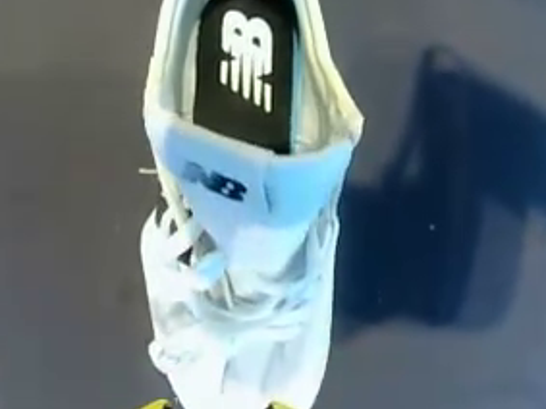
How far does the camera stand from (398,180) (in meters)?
0.264

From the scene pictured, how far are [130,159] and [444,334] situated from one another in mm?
250

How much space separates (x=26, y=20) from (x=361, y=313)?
0.319 m

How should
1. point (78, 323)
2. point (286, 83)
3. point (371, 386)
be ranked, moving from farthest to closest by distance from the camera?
point (371, 386)
point (78, 323)
point (286, 83)

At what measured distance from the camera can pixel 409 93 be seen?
0.266 metres

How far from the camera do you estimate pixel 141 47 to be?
0.247 meters

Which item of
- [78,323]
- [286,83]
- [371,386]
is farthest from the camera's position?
[371,386]

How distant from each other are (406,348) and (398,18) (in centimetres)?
23.5

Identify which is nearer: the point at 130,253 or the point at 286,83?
the point at 286,83

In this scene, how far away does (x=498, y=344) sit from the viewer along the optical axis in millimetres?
274

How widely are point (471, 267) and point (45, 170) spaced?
306 mm

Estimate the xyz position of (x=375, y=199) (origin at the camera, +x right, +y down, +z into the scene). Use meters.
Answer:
(0.067, -0.004, 0.262)

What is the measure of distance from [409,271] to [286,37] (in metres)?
0.169

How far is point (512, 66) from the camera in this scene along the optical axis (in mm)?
276

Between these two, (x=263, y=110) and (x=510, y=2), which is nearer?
(x=263, y=110)

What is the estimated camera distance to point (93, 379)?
241 millimetres

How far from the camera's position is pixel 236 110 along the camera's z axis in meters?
0.215

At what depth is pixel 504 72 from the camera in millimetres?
275

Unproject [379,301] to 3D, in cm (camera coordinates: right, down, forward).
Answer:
(7.3, 6.4, 26.3)

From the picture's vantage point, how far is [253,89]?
0.214 metres

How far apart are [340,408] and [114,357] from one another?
0.162m

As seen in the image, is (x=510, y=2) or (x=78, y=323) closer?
(x=78, y=323)

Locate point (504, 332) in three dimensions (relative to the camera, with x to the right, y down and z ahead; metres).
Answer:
(0.188, 0.094, 0.275)
